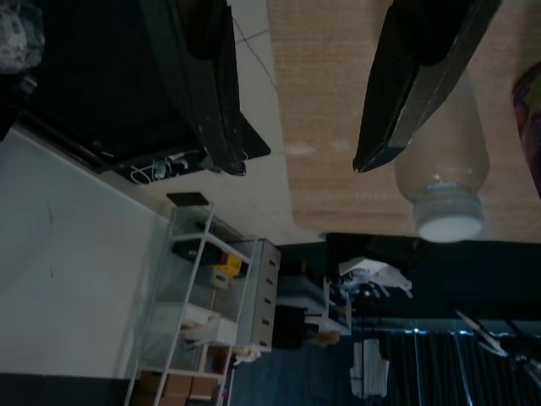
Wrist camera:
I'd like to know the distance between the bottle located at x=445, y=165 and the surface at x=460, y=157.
~0.011 meters
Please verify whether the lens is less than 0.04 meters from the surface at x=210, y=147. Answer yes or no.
no
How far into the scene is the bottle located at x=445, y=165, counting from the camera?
~0.161 meters
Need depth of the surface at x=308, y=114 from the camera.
~0.275 meters
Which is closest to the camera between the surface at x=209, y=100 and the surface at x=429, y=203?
the surface at x=209, y=100
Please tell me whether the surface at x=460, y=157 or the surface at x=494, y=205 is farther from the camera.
the surface at x=494, y=205
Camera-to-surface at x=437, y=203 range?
~0.154 meters
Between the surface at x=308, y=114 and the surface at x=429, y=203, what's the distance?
~0.147 meters
